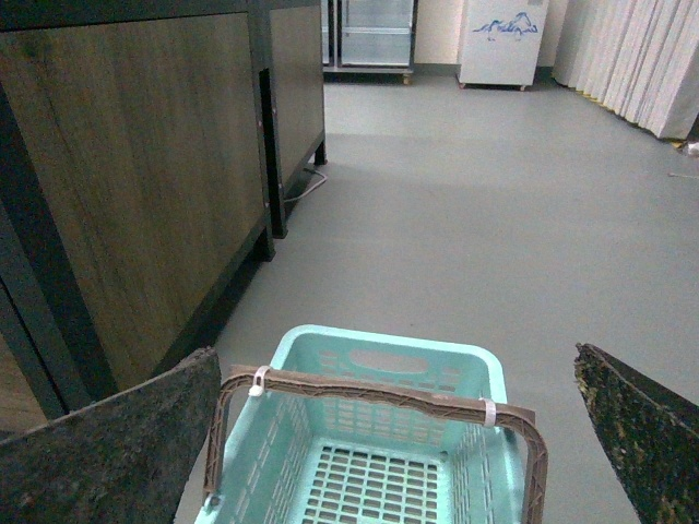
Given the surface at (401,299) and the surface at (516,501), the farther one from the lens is the surface at (401,299).
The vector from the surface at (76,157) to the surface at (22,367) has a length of 23 centimetres.
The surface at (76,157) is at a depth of 43 centimetres.
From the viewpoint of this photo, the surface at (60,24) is 41 centimetres away.
